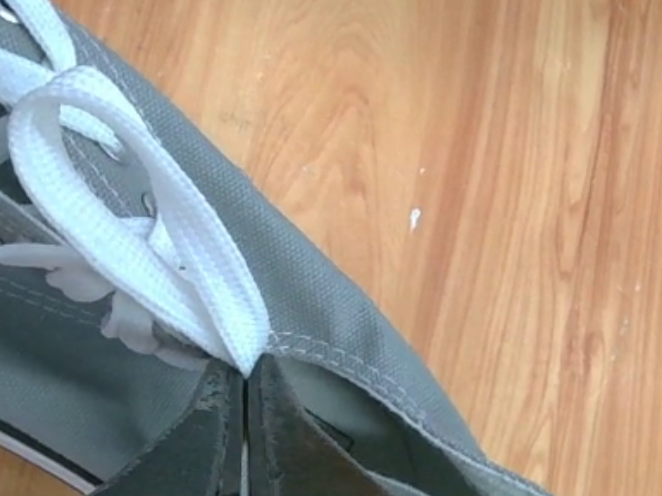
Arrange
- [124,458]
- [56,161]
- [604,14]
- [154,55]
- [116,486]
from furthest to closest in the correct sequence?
1. [604,14]
2. [154,55]
3. [124,458]
4. [56,161]
5. [116,486]

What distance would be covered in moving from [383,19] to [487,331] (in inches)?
4.16

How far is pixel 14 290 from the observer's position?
15.7 cm

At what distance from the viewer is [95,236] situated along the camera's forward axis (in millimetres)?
110

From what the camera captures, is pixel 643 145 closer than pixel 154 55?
No

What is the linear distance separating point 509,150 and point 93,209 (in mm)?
181

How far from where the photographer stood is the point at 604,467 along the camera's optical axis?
263mm

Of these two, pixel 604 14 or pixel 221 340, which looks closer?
pixel 221 340

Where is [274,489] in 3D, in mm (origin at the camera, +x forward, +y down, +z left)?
(81, 27, 6)

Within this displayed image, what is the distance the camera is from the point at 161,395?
0.174m

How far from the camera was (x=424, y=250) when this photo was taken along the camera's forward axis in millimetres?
239

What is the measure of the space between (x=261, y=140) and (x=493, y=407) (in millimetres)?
113

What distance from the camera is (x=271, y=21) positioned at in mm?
224

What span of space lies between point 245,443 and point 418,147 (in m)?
0.160

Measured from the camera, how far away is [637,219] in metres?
0.287

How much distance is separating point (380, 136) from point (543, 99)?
0.235 ft

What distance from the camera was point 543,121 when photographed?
271mm

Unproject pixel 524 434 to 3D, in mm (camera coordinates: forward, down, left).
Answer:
(248, 61, -63)

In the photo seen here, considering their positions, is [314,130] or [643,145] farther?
[643,145]

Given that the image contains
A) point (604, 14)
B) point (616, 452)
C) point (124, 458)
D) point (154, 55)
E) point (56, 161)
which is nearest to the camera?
point (56, 161)

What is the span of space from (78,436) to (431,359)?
11.2 cm

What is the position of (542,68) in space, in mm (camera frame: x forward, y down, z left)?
(274, -63, -74)

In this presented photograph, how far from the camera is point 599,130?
0.930 feet
